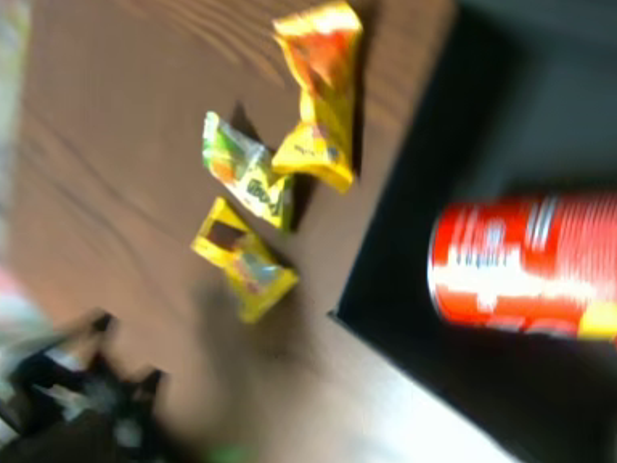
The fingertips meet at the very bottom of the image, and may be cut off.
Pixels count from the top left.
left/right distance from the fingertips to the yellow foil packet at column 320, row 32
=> Left by 2.7 centimeters
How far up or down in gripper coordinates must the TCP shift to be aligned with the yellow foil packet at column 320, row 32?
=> Up by 6.3 centimeters
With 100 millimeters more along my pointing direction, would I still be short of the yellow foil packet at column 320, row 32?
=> Yep
